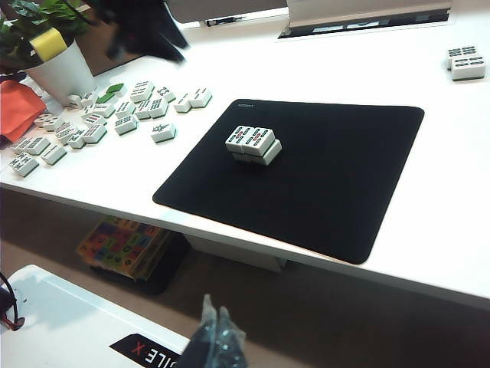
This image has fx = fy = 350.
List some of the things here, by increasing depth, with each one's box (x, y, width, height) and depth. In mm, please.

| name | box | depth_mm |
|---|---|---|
| black mat | [153, 100, 271, 164] | 480 |
| white mahjong tile | [243, 127, 33, 29] | 526 |
| white mahjong tile | [225, 126, 29, 27] | 546 |
| white mahjong tile | [152, 123, 24, 20] | 693 |
| white mahjong tile | [189, 87, 23, 20] | 739 |
| white mahjong tile | [173, 94, 18, 19] | 746 |
| white mahjong tile | [114, 115, 25, 21] | 766 |
| white mahjong tile | [149, 97, 19, 22] | 771 |
| white mahjong tile | [41, 144, 26, 22] | 776 |
| white mahjong tile | [82, 124, 24, 20] | 778 |
| white mahjong tile | [135, 100, 16, 20] | 783 |
| white mahjong tile | [67, 130, 19, 20] | 786 |
| white mahjong tile | [156, 87, 20, 16] | 813 |
| white mahjong tile | [115, 100, 21, 19] | 820 |
| white mahjong tile | [25, 137, 25, 19] | 825 |
| white mahjong tile | [93, 104, 22, 14] | 851 |
| green leafy plant | [0, 0, 87, 74] | 897 |
| yellow sponge | [30, 28, 37, 34] | 912 |
| orange cloth | [0, 80, 46, 62] | 958 |
| white plant pot | [25, 41, 71, 65] | 961 |

